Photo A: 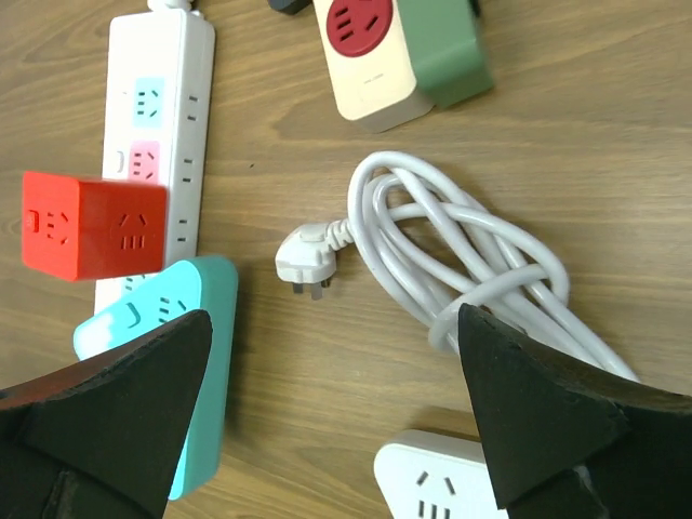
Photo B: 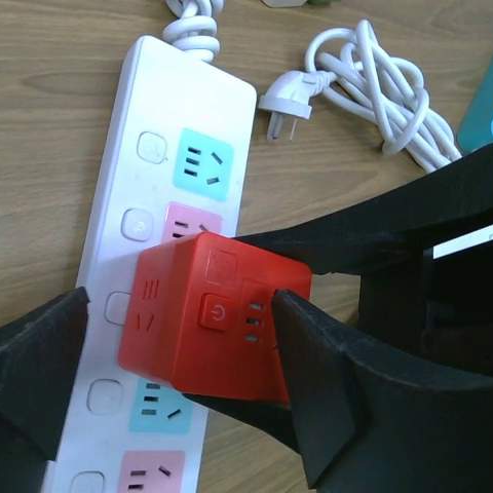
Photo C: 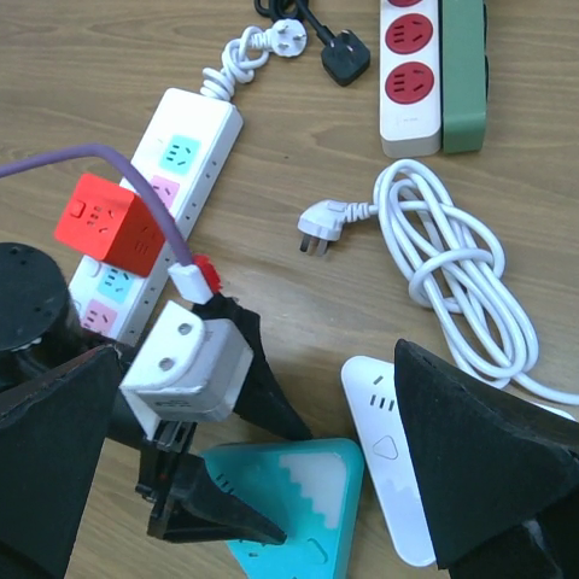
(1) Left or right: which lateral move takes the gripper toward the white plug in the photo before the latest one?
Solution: right
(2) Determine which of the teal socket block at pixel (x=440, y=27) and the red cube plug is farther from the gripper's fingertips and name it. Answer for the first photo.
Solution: the red cube plug
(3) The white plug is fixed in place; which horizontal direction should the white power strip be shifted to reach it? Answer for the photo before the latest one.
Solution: right
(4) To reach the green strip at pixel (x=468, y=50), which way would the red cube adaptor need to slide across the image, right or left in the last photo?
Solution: right
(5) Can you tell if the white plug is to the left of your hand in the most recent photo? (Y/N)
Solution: N
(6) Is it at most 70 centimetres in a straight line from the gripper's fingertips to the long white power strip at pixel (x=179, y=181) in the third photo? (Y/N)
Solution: Y
